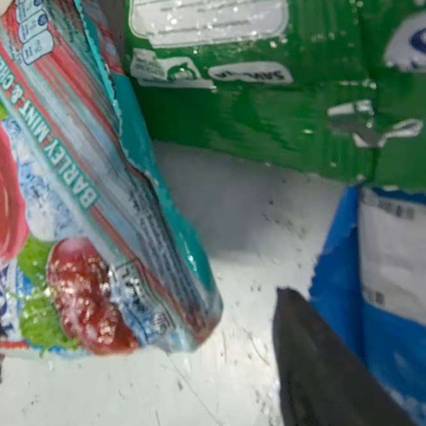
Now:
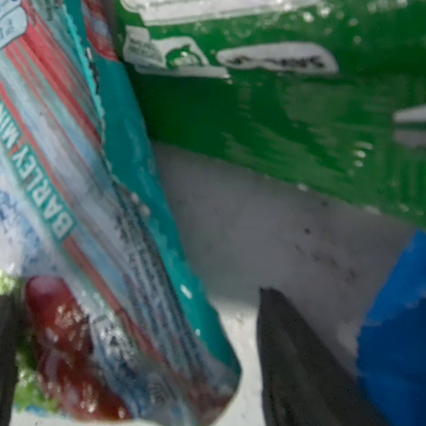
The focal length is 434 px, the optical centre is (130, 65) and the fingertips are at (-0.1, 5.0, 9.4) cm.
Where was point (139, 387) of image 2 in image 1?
[147, 319]
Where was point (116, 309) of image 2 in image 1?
[131, 258]
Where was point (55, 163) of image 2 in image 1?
[81, 152]
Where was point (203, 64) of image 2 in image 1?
[196, 77]
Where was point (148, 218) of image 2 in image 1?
[157, 187]
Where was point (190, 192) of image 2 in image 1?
[180, 180]
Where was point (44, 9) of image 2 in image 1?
[67, 33]
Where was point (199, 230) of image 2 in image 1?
[187, 209]
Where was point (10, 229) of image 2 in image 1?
[44, 204]
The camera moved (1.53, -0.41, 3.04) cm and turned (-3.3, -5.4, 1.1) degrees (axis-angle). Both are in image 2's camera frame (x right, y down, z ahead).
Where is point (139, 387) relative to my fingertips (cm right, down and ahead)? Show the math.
Same point in image 1: (147, 319)
Lens distortion: small
Without the rotation = (147, 319) rotated by (3.3, 5.4, -1.1) degrees = (192, 288)
Parallax in y = 288 - 387 = -99 px
Pixels from centre = 288 - 65 = 223 px
Depth = (focal length × move down - pixels from centre × move ahead) / parallax = (434 × (-0.41) - 223 × 3.04) / (-99) = (-177.94 - 677.92) / (-99) = -855.86 / (-99) = 8.6 cm
Right of the camera ≈ 0.2 cm
Down from the camera ≈ 6.0 cm
Offset = (right, down, depth) - fingertips = (0.2, 6.0, 8.6) - (-0.1, 5.0, 9.4) = (0.3, 1.0, -0.8) cm
Between the fingers? yes
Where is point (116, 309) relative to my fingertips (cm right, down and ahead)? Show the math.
Same point in image 1: (131, 258)
Lens distortion: small
Without the rotation = (131, 258) rotated by (3.3, 5.4, -1.1) degrees = (175, 229)
Parallax in y = 229 - 309 = -80 px
Pixels from centre = 229 - 65 = 164 px
Depth = (focal length × move down - pixels from centre × move ahead) / parallax = (434 × (-0.41) - 164 × 3.04) / (-80) = (-177.94 - 498.56) / (-80) = -676.5 / (-80) = 8.5 cm
Right of the camera ≈ -0.3 cm
Down from the camera ≈ 4.5 cm
Offset = (right, down, depth) - fingertips = (-0.3, 4.5, 8.5) - (-0.1, 5.0, 9.4) = (-0.2, -0.5, -0.9) cm
Between the fingers? yes
